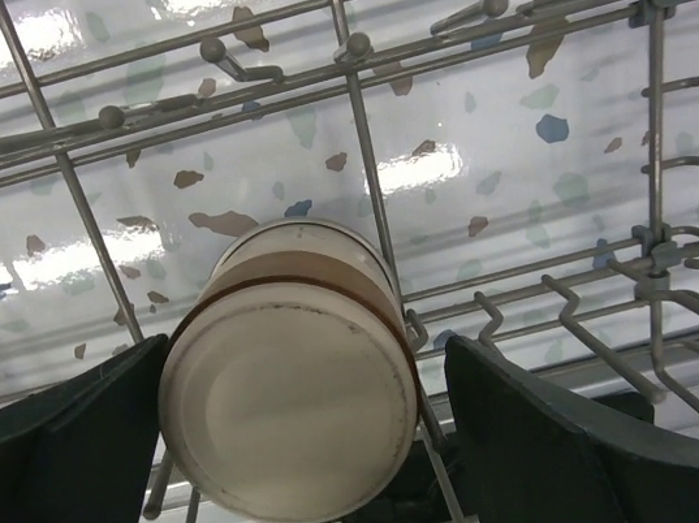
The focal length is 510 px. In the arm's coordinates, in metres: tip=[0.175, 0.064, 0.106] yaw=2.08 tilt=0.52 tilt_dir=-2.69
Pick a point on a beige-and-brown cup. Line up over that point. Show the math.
Beige-and-brown cup: pixel (290, 384)
Spot straight below the gripper: (307, 349)
Offset right in the image ≈ -0.005 m
Offset up in the image ≈ 0.006 m, ignoring height (the point only appears below the landing spot because of the viewpoint)
Image right, in the arm's axes = (cos(yaw), sin(yaw)) = (cos(2.08), sin(2.08)) = (-0.487, 0.873)
Image up, in the arm's axes = (-sin(yaw), cos(yaw)) = (-0.873, -0.487)
Move = offset right * image right + offset up * image up = -0.005 * (-0.487, 0.873) + 0.006 * (-0.873, -0.487) = (-0.003, -0.007) m
Goal = tip + move = (0.175, 0.064) + (-0.003, -0.007) = (0.172, 0.057) m
Distance to move = sqrt((-0.003)^2 + (-0.007)^2) = 0.008 m
Already lined up (within 0.02 m)? 0.008 < 0.02, so yes
